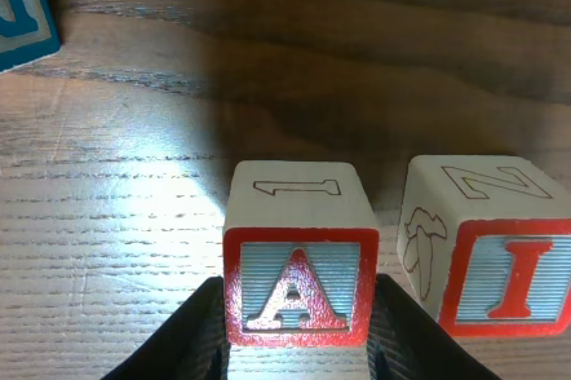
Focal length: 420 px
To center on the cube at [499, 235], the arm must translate right.
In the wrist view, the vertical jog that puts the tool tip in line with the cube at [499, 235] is 24 millimeters up.
